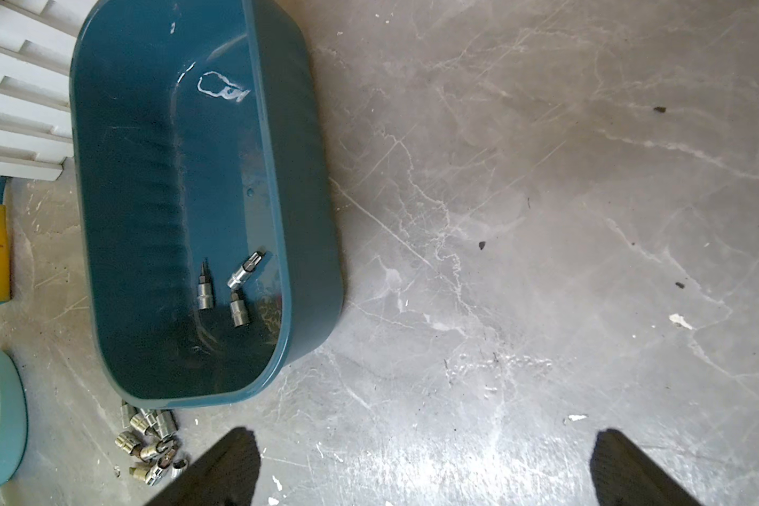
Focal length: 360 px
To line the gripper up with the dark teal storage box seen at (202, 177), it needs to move 17.3 cm to the left.
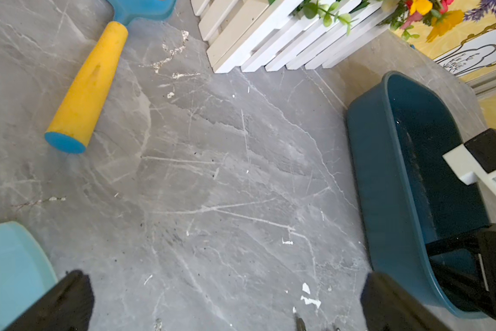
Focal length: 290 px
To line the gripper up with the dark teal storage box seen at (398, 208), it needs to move 17.2 cm to the right.
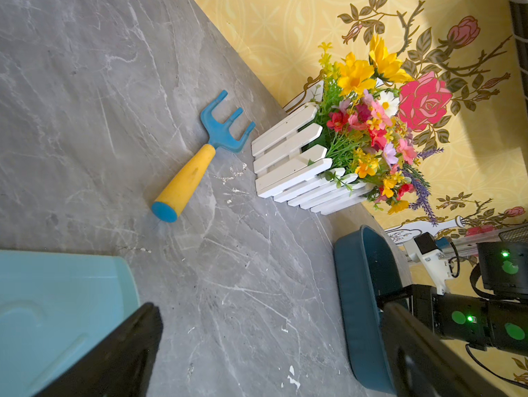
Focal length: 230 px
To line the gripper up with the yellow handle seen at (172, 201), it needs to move 8.7 cm to the left.
